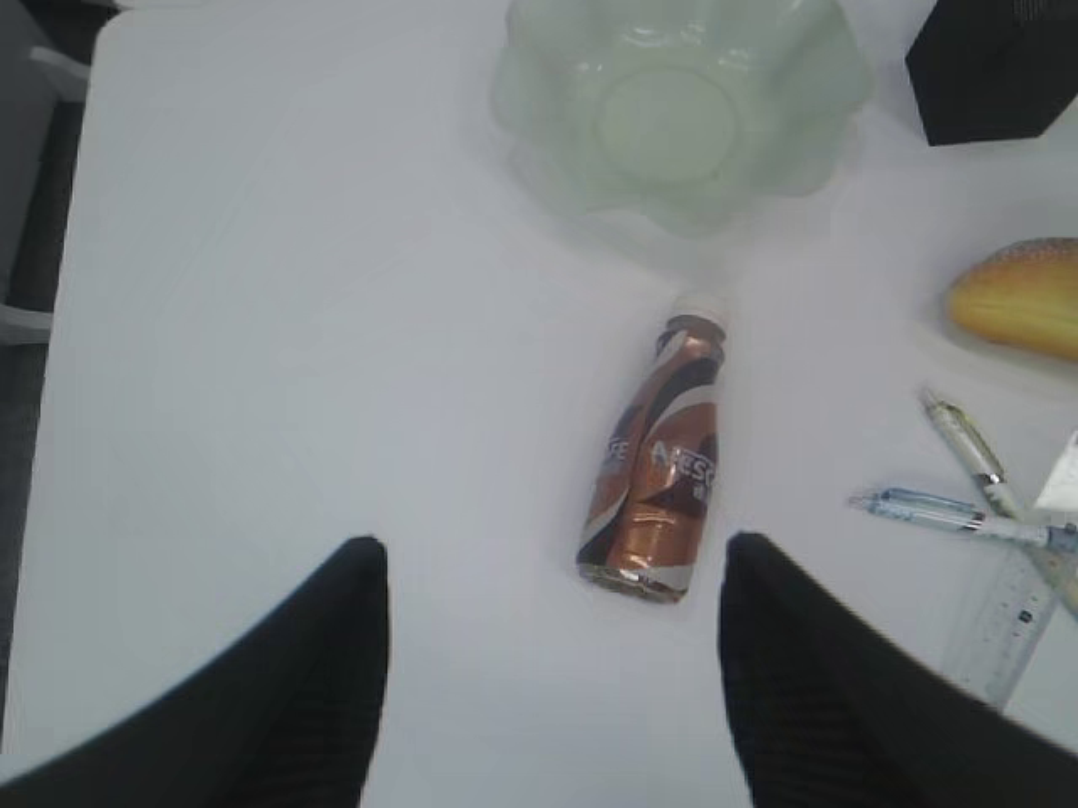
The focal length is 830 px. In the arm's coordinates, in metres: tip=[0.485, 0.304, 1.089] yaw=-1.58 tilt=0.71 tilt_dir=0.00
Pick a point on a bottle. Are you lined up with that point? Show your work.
Bottle: pixel (657, 475)
Spot straight below the gripper: (549, 649)
Offset right in the picture ≈ 0.051 m
Offset up in the picture ≈ 0.077 m
Picture right, in the arm's axes = (cos(yaw), sin(yaw)) = (cos(-1.58), sin(-1.58)) = (-0.009, -1.000)
Picture up, in the arm's axes = (-sin(yaw), cos(yaw)) = (1.000, -0.009)
Move = offset right · picture right + offset up · picture up = 0.051 · (-0.009, -1.000) + 0.077 · (1.000, -0.009) = (0.077, -0.052) m
Target = tip + move = (0.485, 0.304) + (0.077, -0.052) = (0.562, 0.252) m
Length of the move = √(0.077² + (-0.052)²) = 0.093 m
Lined up (within 0.02 m)? 0.093 ≥ 0.02, so no
